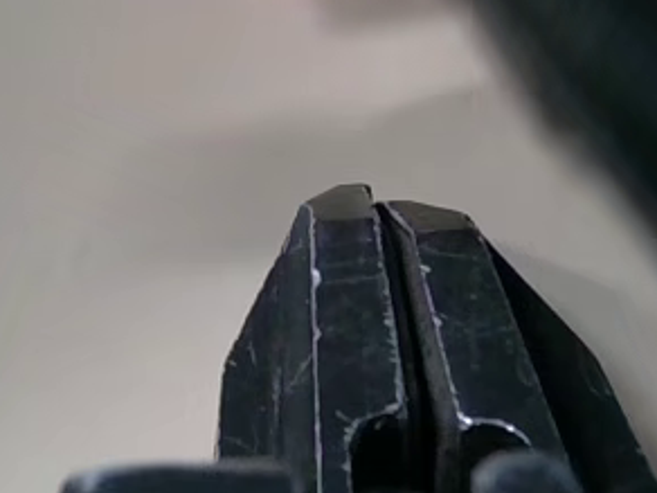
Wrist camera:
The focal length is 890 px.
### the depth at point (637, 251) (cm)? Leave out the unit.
9.3

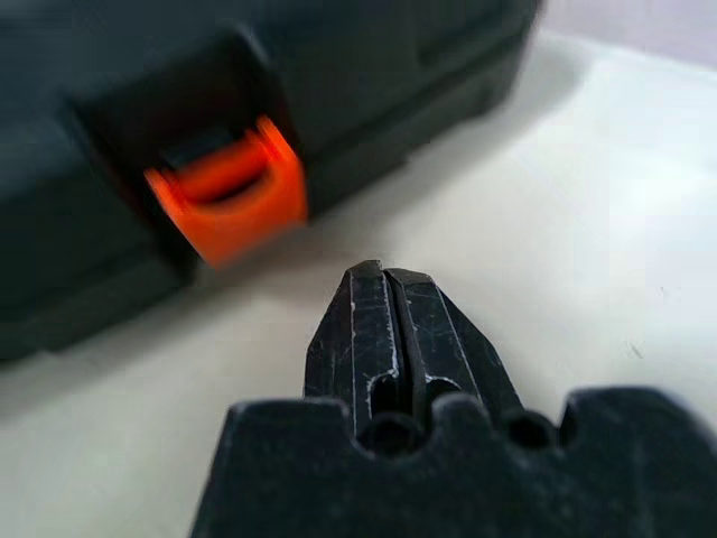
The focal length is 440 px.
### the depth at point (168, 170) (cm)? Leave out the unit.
9.0

